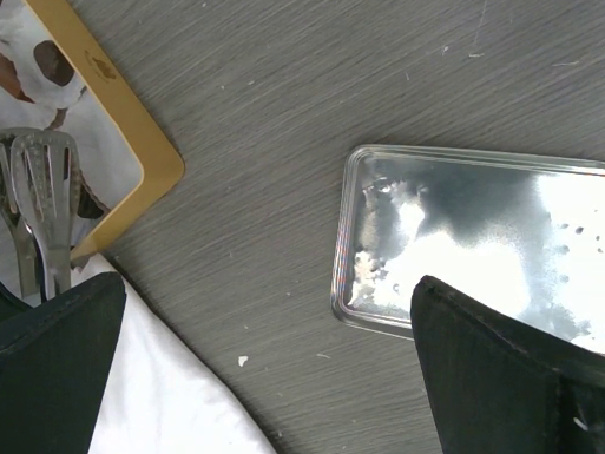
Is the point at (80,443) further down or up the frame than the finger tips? Down
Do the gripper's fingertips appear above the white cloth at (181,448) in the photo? Yes
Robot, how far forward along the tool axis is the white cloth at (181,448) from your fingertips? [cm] 3.8 cm
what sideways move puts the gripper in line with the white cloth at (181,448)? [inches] Left by 2.7 in
